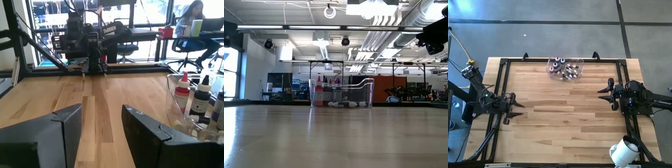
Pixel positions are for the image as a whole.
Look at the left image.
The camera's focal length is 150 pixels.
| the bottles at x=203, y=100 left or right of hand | right |
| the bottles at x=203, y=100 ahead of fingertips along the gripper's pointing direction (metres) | 0.239 |
